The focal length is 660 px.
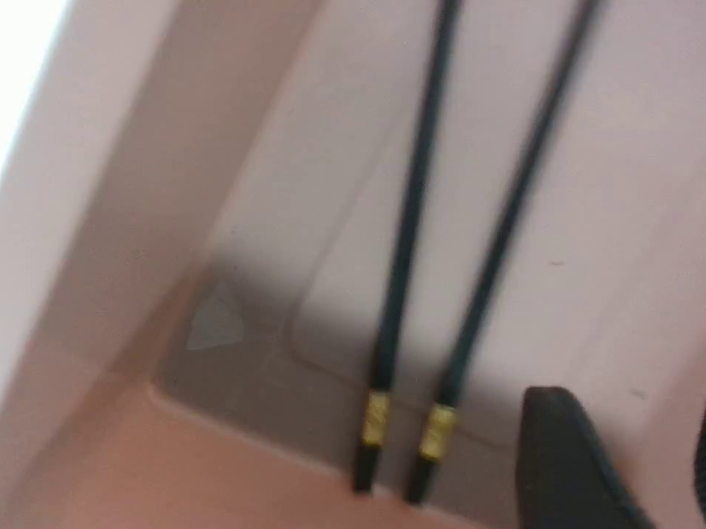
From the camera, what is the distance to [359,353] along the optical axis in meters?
0.222

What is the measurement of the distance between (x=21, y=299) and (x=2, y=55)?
0.329ft

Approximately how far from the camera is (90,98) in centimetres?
11.4

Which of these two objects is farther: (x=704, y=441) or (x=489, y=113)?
(x=489, y=113)

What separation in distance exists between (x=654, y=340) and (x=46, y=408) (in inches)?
7.62

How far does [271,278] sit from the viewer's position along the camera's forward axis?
213 mm

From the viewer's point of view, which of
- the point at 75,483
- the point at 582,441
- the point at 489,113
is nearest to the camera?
the point at 582,441

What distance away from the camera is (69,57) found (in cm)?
11.1

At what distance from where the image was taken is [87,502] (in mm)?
176

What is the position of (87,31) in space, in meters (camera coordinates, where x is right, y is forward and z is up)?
(-0.043, 0.110, 0.038)

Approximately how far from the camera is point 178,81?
0.128m

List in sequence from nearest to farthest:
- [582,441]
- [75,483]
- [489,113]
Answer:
1. [582,441]
2. [75,483]
3. [489,113]

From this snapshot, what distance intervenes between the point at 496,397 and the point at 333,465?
61mm

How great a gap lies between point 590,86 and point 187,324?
149mm

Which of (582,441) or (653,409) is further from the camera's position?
(653,409)

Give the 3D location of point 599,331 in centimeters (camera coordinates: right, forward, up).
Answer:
(8.6, 22.9, -2.4)

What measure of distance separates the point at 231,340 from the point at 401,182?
0.075 meters

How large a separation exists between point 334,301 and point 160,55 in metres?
0.115

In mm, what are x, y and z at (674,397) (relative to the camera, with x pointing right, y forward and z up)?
(115, 233, -48)

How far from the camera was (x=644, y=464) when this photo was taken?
0.768 ft

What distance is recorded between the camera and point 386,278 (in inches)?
8.55

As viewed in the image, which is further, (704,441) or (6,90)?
(6,90)

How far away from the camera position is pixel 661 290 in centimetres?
22.9
